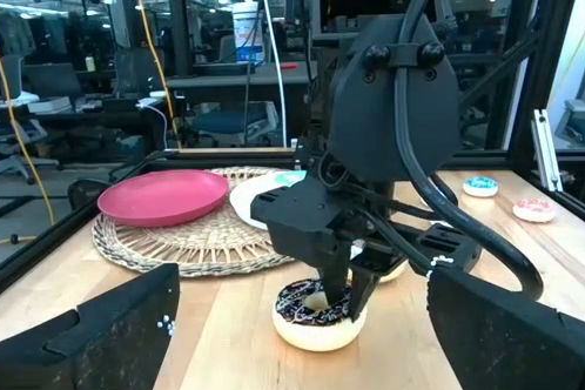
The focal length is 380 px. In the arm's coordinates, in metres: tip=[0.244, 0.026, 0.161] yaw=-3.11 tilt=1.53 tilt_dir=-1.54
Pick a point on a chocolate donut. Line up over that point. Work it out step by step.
Chocolate donut: at (316, 314)
Spot straight below the gripper: below the picture
Offset right in the picture ≈ 0.023 m
Offset up in the picture ≈ 0.169 m
Picture right, in the arm's axes = (cos(yaw), sin(yaw)) = (cos(-3.11), sin(-3.11)) = (-1.000, -0.032)
Picture up, in the arm's axes = (-sin(yaw), cos(yaw)) = (0.032, -1.000)
Move = offset right × picture right + offset up × picture up = 0.023 × (-1.000, -0.032) + 0.169 × (0.032, -1.000) = (-0.018, -0.170) m
New position = tip + move = (0.244, 0.026) + (-0.018, -0.170) = (0.226, -0.144) m
Length of the move = √((-0.018)² + (-0.170)²) = 0.171 m
Lined up already (within 0.02 m)? 0.171 ≥ 0.02, so no
